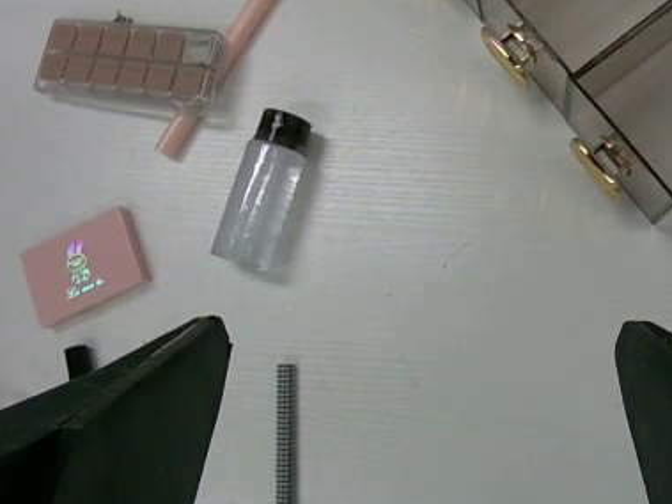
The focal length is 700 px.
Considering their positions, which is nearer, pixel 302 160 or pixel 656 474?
pixel 656 474

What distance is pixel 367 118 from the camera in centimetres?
41.9

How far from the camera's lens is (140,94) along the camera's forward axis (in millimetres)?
446

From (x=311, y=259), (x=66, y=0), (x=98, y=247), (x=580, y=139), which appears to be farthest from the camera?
(x=66, y=0)

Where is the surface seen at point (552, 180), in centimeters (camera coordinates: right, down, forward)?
(12.2, -4.0, 38.3)

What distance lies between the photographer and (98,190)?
0.463 meters

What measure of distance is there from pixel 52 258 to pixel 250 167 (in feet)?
0.483

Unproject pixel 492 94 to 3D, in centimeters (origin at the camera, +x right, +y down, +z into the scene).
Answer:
(9.1, -9.2, 39.9)

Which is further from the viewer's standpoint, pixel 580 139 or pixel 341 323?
pixel 341 323

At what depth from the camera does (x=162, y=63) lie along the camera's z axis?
0.440 meters

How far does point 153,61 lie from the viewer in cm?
44.3

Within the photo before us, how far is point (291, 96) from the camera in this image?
43.5 cm

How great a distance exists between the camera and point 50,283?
454 millimetres

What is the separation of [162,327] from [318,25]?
0.683ft

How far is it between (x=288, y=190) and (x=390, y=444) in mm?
154

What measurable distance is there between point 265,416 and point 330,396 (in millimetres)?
41

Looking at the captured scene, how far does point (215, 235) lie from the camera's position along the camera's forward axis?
435 millimetres

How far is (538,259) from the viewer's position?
1.242 ft

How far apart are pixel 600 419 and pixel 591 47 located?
0.208 m

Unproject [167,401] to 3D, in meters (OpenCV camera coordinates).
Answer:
(-0.028, 0.025, 0.123)

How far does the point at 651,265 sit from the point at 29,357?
378 mm

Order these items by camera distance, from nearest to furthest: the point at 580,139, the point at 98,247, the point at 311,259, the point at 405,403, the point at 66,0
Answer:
the point at 580,139, the point at 405,403, the point at 311,259, the point at 98,247, the point at 66,0

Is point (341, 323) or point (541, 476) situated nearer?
point (541, 476)
